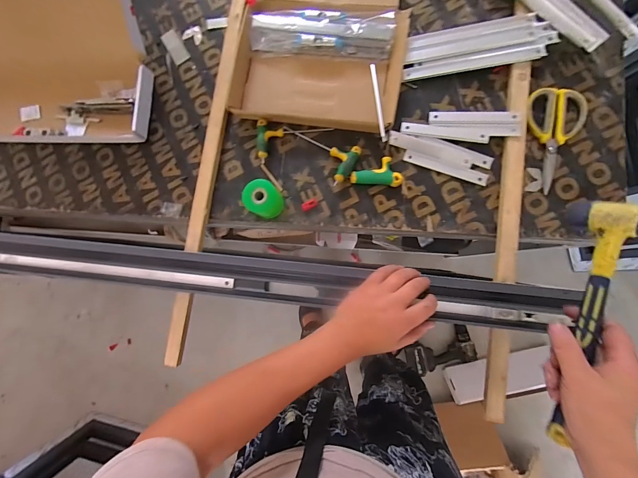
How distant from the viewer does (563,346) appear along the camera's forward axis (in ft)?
1.044

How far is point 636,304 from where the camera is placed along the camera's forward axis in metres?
1.260

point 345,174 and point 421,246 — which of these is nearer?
point 345,174

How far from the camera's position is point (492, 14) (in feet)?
1.720

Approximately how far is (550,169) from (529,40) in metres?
0.210

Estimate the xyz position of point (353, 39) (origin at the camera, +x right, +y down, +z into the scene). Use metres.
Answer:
(0.060, -0.343, 0.529)

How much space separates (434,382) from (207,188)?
119.1 cm

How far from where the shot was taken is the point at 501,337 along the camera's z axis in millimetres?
471

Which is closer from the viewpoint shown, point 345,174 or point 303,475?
point 303,475

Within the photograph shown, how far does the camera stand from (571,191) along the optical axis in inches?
19.46

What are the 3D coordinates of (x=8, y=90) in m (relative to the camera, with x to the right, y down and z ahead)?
(-0.687, -0.330, 0.682)

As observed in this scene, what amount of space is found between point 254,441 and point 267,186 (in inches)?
14.83

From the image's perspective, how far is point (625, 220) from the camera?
0.296 meters

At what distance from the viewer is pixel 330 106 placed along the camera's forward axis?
0.532 metres

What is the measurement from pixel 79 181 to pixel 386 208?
576mm

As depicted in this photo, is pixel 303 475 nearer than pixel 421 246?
Yes

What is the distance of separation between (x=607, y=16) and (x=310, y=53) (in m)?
0.479

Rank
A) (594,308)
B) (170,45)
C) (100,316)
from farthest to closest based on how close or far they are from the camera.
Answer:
(100,316) → (170,45) → (594,308)

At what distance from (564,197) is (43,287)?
2028 millimetres

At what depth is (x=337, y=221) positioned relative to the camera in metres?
0.525

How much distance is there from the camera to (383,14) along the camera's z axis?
20.67 inches

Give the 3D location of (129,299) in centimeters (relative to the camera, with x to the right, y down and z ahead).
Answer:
(-94.6, 30.3, 153.5)

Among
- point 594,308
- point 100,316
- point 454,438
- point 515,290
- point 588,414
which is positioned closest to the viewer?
point 588,414
